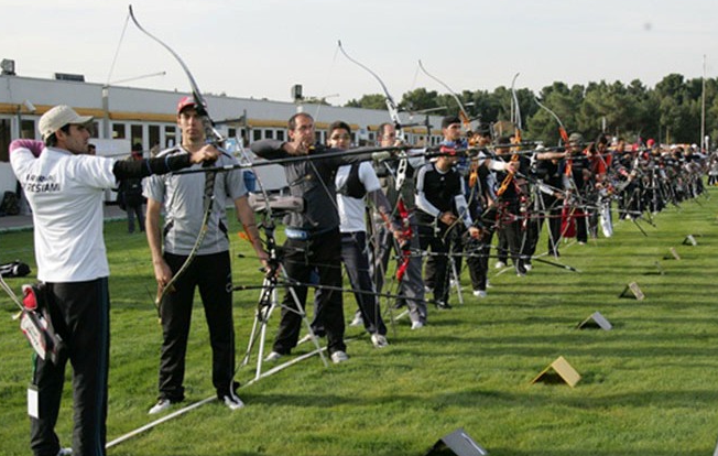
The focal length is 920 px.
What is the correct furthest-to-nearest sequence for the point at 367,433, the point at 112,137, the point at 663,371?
the point at 112,137 → the point at 663,371 → the point at 367,433

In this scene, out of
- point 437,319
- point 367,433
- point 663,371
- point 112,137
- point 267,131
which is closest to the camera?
point 367,433

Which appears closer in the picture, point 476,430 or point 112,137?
point 476,430

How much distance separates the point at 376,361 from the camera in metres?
6.72

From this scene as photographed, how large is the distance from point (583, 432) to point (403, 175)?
12.4 ft

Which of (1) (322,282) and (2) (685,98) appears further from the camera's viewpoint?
(2) (685,98)

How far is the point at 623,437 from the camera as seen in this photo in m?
4.84

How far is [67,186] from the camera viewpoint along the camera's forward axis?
163 inches

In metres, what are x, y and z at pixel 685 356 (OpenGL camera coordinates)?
(2.41, -0.95, -6.78)

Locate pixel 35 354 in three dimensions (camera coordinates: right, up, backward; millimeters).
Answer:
(-1555, -607, -4394)

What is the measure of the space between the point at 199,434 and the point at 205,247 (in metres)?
1.10

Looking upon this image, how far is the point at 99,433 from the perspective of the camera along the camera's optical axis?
4.32 metres

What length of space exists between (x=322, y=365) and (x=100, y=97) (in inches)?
862

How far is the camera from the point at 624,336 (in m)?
7.55

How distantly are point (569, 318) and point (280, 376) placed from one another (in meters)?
3.29

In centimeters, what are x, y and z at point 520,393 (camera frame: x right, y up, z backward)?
(102, -104, -578)

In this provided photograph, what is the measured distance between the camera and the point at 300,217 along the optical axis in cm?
662

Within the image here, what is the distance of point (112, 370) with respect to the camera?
6.63 metres

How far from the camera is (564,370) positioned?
5976 millimetres

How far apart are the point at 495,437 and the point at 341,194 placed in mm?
2915

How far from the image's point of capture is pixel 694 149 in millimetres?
30391

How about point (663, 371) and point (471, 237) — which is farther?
point (471, 237)

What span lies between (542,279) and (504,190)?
1182 mm
